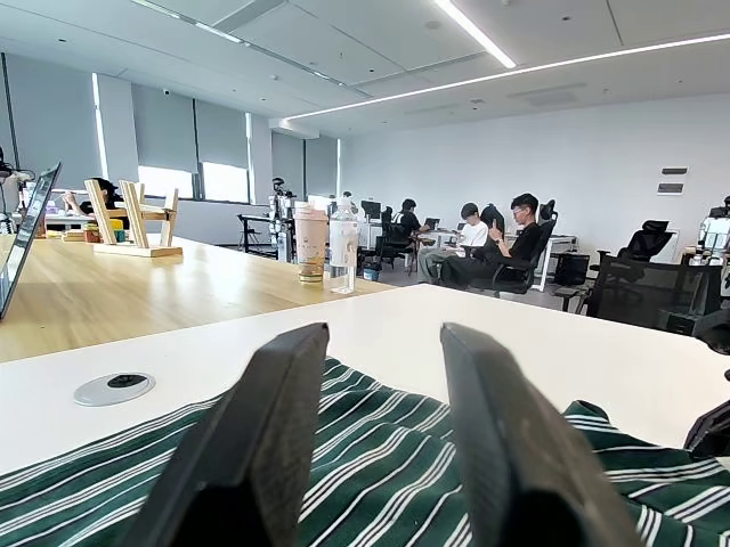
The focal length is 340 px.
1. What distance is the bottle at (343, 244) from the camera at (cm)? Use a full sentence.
From the lens, the bottle at (343, 244) is about 76.6 centimeters away.
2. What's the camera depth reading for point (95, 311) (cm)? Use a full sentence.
From where the picture was taken, point (95, 311) is about 49.7 centimeters away.
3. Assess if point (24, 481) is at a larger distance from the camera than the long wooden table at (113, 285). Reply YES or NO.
NO
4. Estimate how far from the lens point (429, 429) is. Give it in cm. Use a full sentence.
Point (429, 429) sits 27.8 centimeters from the camera.
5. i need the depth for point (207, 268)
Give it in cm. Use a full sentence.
Measured from the camera, point (207, 268) is 85.8 centimeters away.
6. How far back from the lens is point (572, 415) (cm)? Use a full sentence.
Judging by eye, point (572, 415) is 29.1 centimeters from the camera.
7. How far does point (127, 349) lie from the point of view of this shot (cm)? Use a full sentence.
The z-distance from the camera to point (127, 349) is 36.8 centimeters.
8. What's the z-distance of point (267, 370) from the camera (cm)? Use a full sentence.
Along the camera's viewing axis, point (267, 370) is 6.8 centimeters out.
